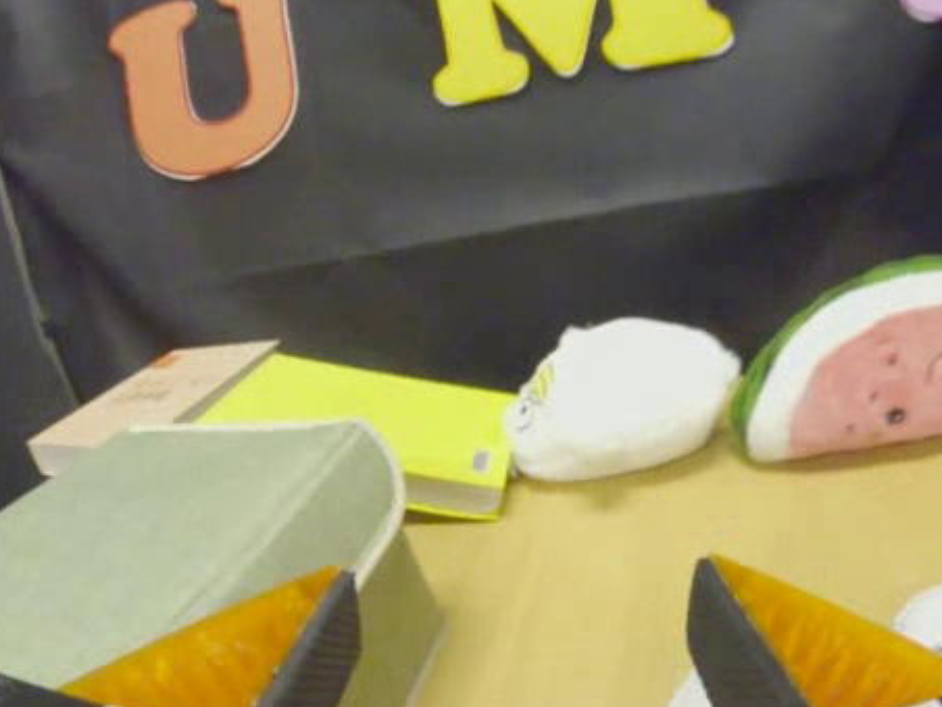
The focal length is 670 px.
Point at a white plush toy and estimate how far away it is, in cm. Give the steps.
Pixel: (622, 399)
Endpoints: (509, 416), (737, 375)
Apparent span = √((737 - 509)² + (416 - 375)²) = 232 px
Real span ≈ 18.2 cm
Distance from the camera = focal length × real span / apparent span = 670 × 18.2 / 232 = 52.6 cm
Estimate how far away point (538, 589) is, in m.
0.40
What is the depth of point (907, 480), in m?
0.42
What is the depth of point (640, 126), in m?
0.71
